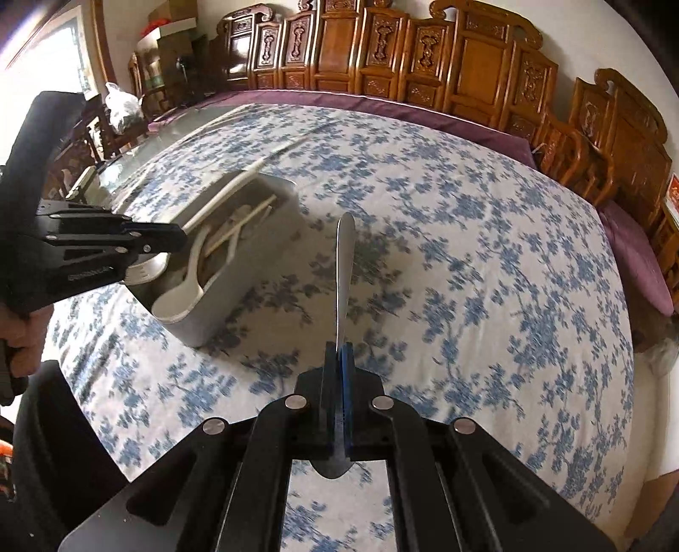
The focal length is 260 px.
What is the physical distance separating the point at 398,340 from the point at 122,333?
314 millimetres

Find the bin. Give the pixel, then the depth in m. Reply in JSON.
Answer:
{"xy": [238, 293], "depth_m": 0.246}

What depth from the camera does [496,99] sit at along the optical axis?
29.46 inches

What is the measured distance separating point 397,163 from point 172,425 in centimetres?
47.6

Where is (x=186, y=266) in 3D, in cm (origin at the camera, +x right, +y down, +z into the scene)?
(-18.3, -2.4, 27.9)

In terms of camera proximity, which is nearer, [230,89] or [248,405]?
[248,405]

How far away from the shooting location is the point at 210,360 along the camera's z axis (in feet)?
0.721

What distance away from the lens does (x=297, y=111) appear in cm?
57.4

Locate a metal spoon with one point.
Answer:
(343, 272)

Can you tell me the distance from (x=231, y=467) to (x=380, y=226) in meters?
0.297

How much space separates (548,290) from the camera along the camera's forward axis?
257 millimetres

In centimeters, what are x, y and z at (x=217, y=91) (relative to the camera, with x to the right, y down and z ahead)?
(-85.0, -137.2, 131.3)

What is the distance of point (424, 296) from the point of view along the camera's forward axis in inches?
10.09

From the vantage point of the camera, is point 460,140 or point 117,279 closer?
point 117,279

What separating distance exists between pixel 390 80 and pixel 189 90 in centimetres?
129.2

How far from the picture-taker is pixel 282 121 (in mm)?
534

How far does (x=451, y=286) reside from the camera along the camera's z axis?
26.3 centimetres

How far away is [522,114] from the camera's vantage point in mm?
725

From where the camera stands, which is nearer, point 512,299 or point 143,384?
point 143,384
